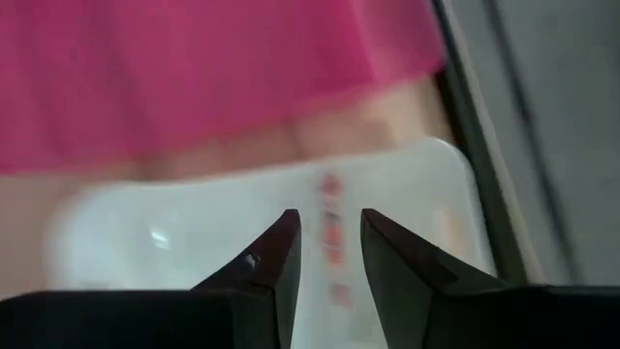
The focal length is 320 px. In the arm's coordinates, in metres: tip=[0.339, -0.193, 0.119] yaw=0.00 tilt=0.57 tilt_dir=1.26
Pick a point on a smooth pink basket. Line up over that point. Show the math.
Smooth pink basket: at (139, 77)
Where the gripper would land: (291, 228)
Gap right in the image ≈ -0.108 m
Gap up in the image ≈ 0.101 m
Image right, in the arm's axes = (cos(yaw), sin(yaw)) = (cos(0.00), sin(0.00)) = (1.000, 0.000)
Image up, in the arm's axes = (-sin(yaw), cos(yaw)) = (0.000, 1.000)
Move = gap right · image right + gap up · image up = -0.108 · (1.000, 0.000) + 0.101 · (0.000, 1.000) = (-0.108, 0.101) m
Target = tip + move = (0.339, -0.193) + (-0.108, 0.101) = (0.231, -0.092) m
Length of the move = √((-0.108)² + 0.101²) = 0.148 m
Lined up before moving (within 0.02 m)? 0.148 ≥ 0.02, so no
